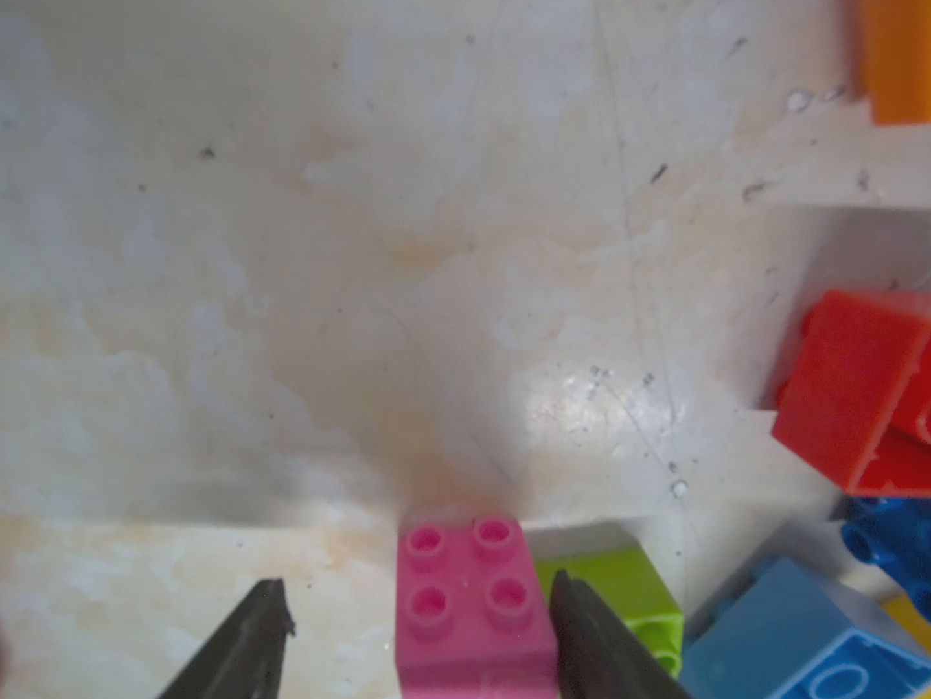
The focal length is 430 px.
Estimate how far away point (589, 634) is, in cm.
7.5
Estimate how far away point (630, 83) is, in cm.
7.4
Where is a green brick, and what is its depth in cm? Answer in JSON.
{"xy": [620, 576], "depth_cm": 10.8}
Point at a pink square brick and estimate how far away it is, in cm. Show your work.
Pixel: (477, 640)
Edge pixels: (396, 614), (548, 614)
Size in pixels = 548 - 396 = 152 px
True size ≈ 3.0 cm
Depth = focal length * true size / size in pixels = 430 * 3.0 / 152 = 8.5 cm
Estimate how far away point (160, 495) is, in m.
0.104
